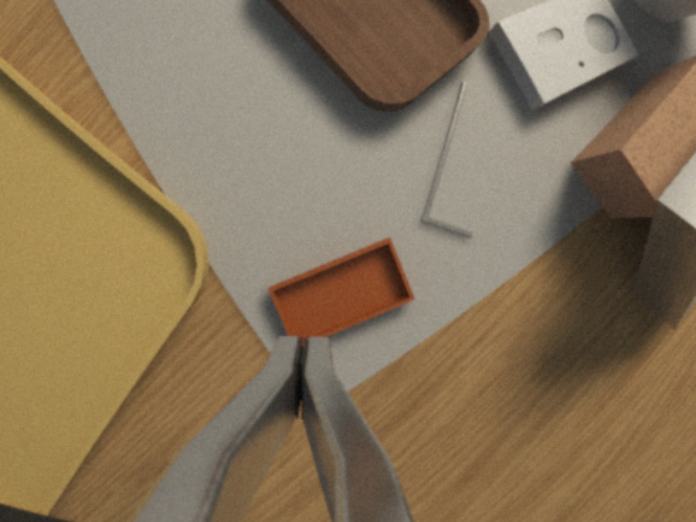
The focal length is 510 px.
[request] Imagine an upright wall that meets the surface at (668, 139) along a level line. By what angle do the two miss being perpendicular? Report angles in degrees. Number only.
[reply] 0
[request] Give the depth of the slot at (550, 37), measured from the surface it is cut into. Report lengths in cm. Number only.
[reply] 0.3
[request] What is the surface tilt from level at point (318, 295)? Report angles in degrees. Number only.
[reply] 0
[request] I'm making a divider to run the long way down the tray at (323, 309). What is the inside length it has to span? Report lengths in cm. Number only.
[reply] 6.3
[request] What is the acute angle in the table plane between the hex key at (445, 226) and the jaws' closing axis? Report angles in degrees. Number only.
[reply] 73
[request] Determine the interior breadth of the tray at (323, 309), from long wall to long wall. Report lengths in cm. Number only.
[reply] 3.0
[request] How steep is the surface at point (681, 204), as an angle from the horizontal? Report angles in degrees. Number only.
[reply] 41
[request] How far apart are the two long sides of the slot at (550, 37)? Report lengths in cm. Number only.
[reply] 0.9
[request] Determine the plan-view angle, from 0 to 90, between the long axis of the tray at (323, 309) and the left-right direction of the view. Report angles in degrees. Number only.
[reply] 22
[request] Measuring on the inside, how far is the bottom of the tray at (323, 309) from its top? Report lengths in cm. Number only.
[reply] 0.8
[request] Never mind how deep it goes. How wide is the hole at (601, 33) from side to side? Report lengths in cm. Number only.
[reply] 2.6
